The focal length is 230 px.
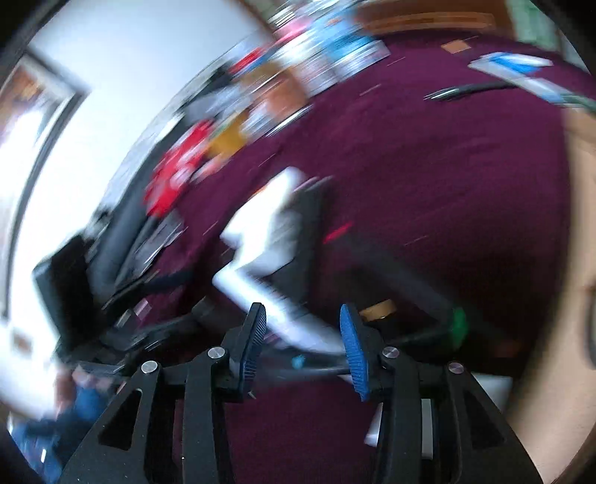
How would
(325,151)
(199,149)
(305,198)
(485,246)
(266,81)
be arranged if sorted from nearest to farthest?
(485,246) → (305,198) → (325,151) → (266,81) → (199,149)

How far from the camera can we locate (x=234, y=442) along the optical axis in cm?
13.9

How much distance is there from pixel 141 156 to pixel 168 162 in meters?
0.589

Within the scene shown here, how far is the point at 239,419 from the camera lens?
15.0 cm

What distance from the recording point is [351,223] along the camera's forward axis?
180 millimetres

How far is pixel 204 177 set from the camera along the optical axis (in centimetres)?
43.4

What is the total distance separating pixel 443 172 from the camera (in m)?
0.152

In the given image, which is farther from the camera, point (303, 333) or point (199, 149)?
point (199, 149)

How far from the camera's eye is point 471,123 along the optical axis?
150 mm

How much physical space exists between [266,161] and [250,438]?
0.329 m

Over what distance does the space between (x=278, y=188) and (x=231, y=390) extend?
0.632ft

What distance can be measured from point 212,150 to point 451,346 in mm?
480

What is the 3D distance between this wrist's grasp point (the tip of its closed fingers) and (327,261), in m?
0.059

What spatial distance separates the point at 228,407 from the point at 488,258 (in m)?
0.231

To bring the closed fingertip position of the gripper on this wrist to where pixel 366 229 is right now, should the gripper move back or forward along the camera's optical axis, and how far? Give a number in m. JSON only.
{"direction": "forward", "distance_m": 0.042}

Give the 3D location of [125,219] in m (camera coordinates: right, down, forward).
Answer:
(-1.037, -0.188, 1.067)

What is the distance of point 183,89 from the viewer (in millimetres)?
1080

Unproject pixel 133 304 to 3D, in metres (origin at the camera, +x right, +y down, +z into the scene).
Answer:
(-0.181, 0.058, 0.196)

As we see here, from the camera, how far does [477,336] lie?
9.4cm

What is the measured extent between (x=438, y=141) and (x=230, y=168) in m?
0.334

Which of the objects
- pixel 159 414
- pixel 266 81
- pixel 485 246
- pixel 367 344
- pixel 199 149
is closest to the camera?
pixel 159 414

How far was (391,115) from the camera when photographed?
21.4cm

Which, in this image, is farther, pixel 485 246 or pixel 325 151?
pixel 325 151

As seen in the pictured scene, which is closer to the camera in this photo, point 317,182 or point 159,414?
point 159,414

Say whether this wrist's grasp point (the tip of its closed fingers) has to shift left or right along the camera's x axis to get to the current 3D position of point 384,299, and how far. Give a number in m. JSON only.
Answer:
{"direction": "right", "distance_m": 0.050}

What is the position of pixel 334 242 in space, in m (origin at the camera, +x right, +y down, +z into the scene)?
(0.026, -0.007, 0.167)

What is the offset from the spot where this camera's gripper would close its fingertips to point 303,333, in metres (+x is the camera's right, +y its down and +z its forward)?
(0.001, 0.015, 0.007)
